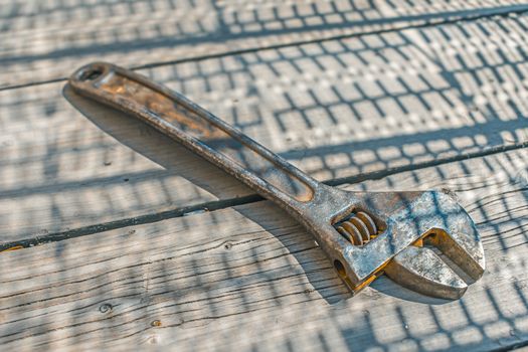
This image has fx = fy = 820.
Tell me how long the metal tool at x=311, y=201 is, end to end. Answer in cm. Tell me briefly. 22.5 centimeters.
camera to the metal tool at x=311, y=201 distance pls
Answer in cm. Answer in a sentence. Its depth is about 41.4 centimeters.
